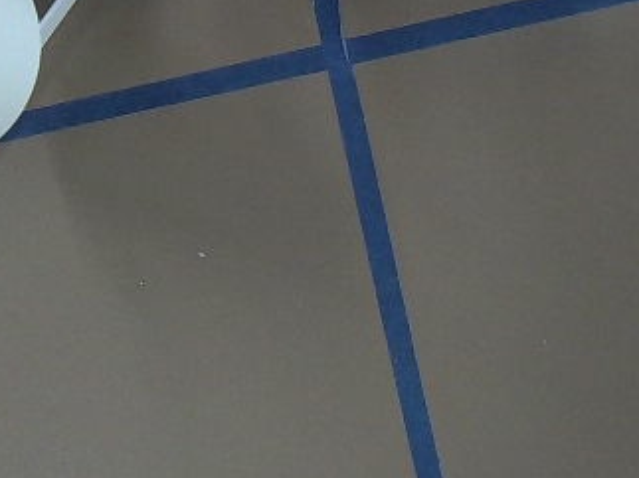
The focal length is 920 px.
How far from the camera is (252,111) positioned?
352 millimetres

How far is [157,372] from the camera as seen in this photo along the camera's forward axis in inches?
14.07

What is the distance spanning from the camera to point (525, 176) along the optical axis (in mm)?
355

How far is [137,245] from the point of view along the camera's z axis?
35.5cm

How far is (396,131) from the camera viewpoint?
0.353m

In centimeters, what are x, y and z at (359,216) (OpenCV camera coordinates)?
(1.5, -0.9, 35.5)

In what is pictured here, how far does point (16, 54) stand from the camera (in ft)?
0.838

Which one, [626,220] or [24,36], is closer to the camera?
[24,36]

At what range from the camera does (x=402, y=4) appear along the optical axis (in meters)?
0.351

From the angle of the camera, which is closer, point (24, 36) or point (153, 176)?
point (24, 36)

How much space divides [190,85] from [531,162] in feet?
0.438

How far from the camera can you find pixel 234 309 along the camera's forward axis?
35.6cm

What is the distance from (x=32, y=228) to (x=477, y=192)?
17.2 centimetres

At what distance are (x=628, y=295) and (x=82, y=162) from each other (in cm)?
21.6

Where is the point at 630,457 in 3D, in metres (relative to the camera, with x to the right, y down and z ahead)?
(0.121, 0.085, 0.362)

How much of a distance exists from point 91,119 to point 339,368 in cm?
13.6

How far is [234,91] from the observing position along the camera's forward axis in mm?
352

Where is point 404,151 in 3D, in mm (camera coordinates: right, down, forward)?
(33, -34, 354)

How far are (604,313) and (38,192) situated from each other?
0.223 meters

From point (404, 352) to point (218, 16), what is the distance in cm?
14.8
